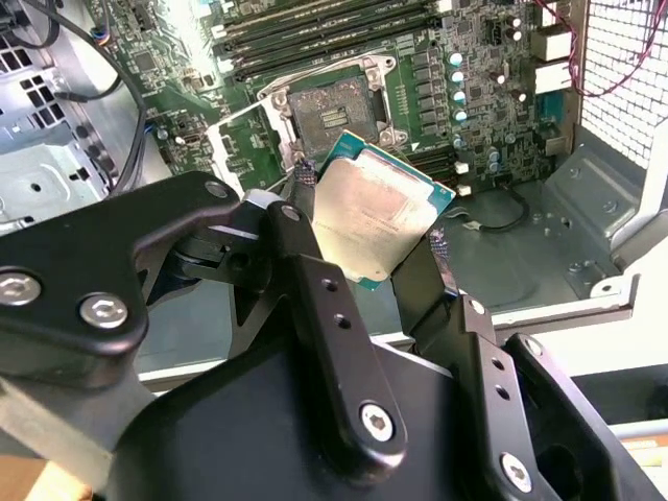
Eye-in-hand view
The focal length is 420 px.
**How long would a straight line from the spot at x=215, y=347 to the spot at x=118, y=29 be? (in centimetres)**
22.7 cm

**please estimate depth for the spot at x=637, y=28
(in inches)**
7.9 in

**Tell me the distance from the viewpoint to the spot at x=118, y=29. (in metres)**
0.282 m

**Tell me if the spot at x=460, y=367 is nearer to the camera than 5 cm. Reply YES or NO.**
NO

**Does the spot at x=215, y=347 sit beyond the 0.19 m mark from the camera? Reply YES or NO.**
YES

